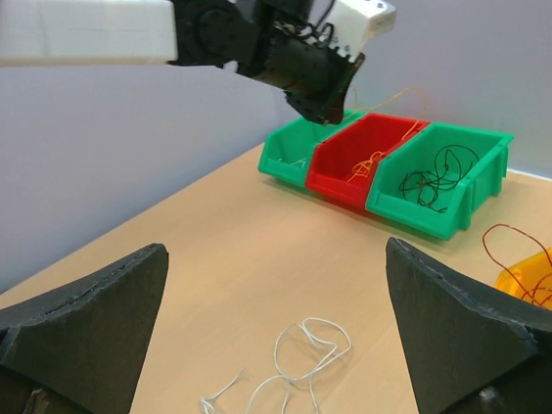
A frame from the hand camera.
the point at [513, 332] distance from the point at [149, 91] (metres): 0.756
distance from camera to the point at [149, 91] (metres): 0.726
farther one between the point at [496, 22] and the point at [547, 255]: point at [496, 22]
depth to the point at [513, 332] (metres): 0.065
the point at [476, 0] vs the point at [289, 204] farther: point at [289, 204]
the point at [164, 73] range from camera (metres): 0.736
spatial distance the point at [476, 0] to the point at [289, 204] (metres): 0.388
